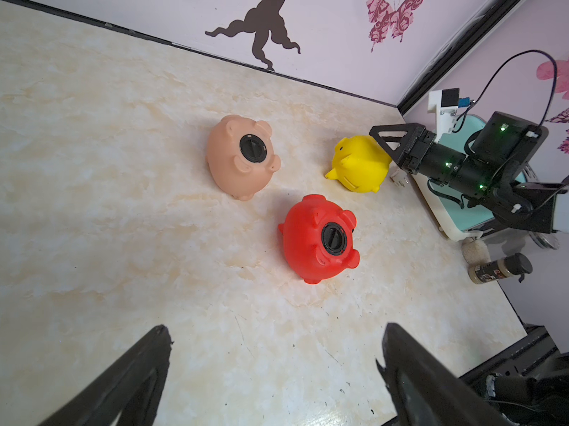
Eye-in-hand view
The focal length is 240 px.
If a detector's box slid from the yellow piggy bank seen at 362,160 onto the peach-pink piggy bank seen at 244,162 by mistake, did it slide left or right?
left
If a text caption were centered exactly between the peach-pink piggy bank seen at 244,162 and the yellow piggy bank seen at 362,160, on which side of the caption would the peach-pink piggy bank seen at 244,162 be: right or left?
left
